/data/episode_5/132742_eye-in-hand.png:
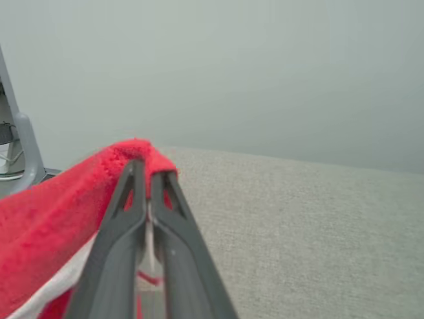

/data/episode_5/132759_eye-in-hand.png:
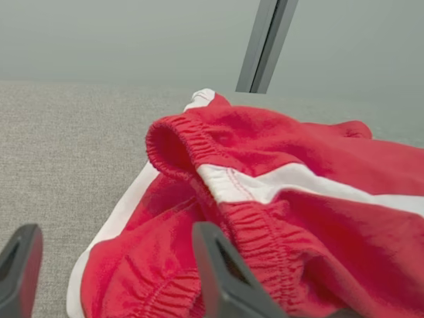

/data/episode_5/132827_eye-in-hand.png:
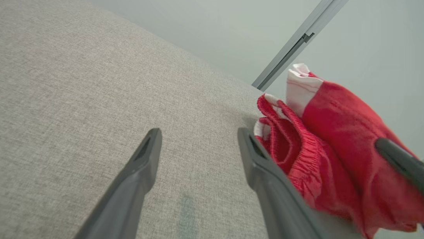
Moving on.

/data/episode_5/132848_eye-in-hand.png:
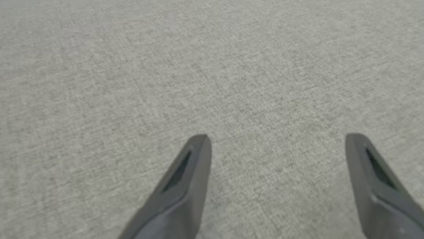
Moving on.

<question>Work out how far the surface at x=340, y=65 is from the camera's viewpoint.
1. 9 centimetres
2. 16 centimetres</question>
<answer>2</answer>
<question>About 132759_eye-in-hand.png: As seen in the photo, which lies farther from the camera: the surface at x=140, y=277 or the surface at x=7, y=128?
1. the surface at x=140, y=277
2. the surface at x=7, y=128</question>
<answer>2</answer>
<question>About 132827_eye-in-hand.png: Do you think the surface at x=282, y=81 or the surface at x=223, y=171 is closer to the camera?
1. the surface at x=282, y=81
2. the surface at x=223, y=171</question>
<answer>2</answer>
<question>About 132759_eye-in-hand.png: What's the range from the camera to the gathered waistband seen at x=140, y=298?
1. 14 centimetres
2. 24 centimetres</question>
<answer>1</answer>
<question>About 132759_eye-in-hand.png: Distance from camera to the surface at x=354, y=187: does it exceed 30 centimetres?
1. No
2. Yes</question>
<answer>1</answer>
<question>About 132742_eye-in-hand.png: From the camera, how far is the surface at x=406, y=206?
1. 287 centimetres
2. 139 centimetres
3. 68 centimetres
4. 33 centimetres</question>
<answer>4</answer>
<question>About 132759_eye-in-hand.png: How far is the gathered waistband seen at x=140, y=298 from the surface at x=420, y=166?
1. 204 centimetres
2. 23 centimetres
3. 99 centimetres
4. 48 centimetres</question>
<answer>2</answer>
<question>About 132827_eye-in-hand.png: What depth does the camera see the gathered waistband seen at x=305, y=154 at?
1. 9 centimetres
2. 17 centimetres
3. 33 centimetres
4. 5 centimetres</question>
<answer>2</answer>
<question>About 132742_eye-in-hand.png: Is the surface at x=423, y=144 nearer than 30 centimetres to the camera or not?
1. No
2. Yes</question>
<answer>1</answer>
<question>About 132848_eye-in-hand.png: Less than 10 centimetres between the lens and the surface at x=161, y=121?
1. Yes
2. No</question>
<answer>2</answer>
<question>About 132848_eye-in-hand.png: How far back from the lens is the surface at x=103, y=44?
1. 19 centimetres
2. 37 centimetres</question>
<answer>1</answer>
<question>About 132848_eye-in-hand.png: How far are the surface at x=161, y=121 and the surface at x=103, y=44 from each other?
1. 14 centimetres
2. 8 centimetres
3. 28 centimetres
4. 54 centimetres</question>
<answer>2</answer>
